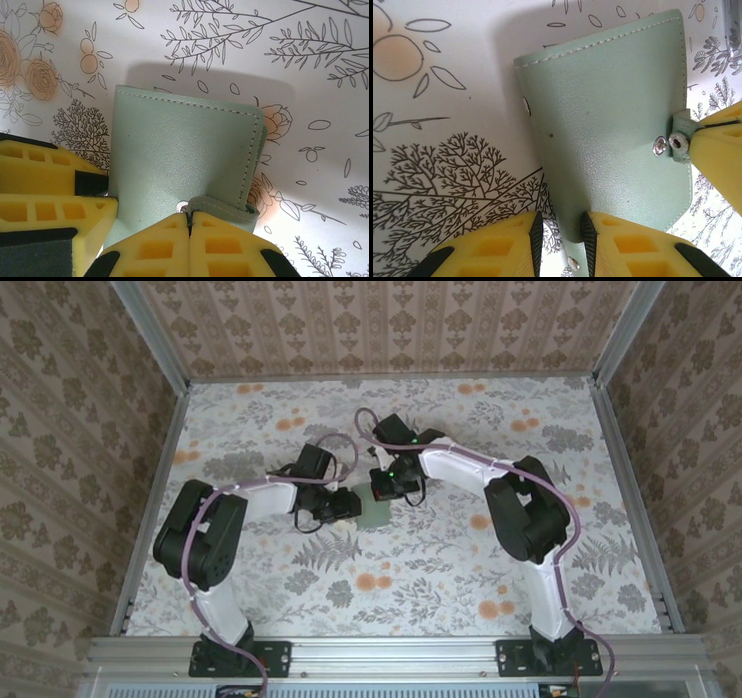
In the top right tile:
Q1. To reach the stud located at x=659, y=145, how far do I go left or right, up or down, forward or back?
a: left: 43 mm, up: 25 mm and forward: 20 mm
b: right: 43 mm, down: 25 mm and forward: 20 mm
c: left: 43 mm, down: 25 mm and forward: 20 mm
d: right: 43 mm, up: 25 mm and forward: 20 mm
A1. d

